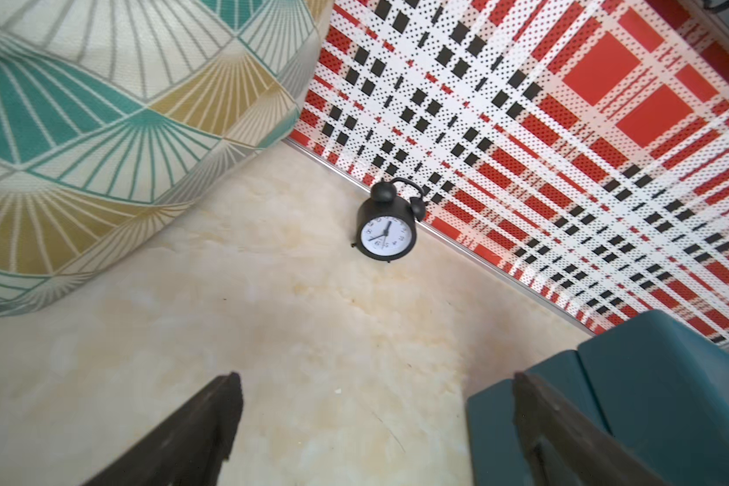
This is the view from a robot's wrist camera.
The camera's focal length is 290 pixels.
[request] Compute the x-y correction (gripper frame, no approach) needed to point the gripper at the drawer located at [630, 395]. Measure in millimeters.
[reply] right: 186 mm, down: 113 mm
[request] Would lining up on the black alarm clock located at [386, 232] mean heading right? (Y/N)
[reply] Y
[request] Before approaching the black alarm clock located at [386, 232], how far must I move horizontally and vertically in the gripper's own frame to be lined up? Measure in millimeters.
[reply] right: 17 mm, down: 109 mm
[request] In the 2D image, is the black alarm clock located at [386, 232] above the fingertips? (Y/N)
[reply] Y
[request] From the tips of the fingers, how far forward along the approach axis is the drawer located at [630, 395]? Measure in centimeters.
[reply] about 7.5 cm
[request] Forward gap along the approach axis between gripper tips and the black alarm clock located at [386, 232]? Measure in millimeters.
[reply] about 303 mm
